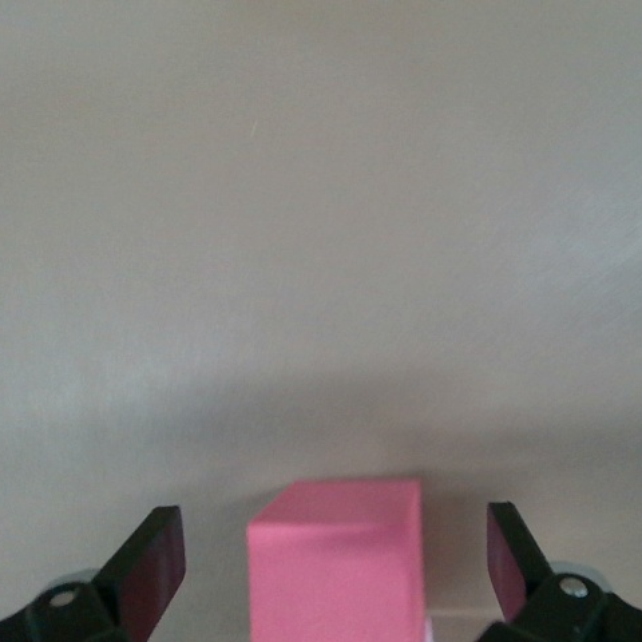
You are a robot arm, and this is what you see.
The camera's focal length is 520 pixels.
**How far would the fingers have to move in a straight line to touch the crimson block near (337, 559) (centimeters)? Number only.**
2.4

